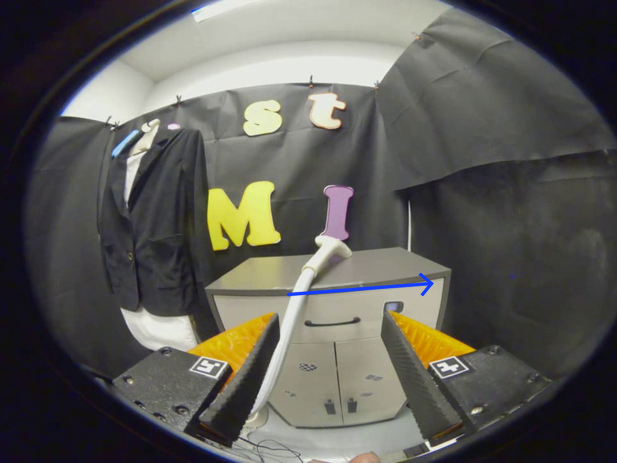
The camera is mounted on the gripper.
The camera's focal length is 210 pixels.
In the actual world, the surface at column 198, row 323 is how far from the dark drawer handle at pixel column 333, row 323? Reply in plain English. Straight-line distance, the surface at column 198, row 323 to the dark drawer handle at pixel column 333, row 323: 416 mm.
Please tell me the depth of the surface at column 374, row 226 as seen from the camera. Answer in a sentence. The camera's distance to the surface at column 374, row 226 comes out to 952 mm.
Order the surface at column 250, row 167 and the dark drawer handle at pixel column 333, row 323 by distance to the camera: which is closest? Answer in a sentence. For the surface at column 250, row 167 versus the dark drawer handle at pixel column 333, row 323, closer to the camera is the dark drawer handle at pixel column 333, row 323.
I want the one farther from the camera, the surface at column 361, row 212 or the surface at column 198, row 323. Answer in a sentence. Depth comparison of the surface at column 361, row 212 and the surface at column 198, row 323: the farther is the surface at column 361, row 212.
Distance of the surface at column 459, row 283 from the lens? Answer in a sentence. In camera coordinates, the surface at column 459, row 283 has a depth of 532 mm.
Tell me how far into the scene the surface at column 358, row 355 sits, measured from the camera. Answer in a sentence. The camera's distance to the surface at column 358, row 355 comes out to 393 mm.
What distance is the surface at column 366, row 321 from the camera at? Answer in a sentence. From where the picture was taken, the surface at column 366, row 321 is about 383 mm away.
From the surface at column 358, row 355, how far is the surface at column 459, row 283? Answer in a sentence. Measured in 3D, the distance from the surface at column 358, row 355 to the surface at column 459, row 283 is 433 mm.
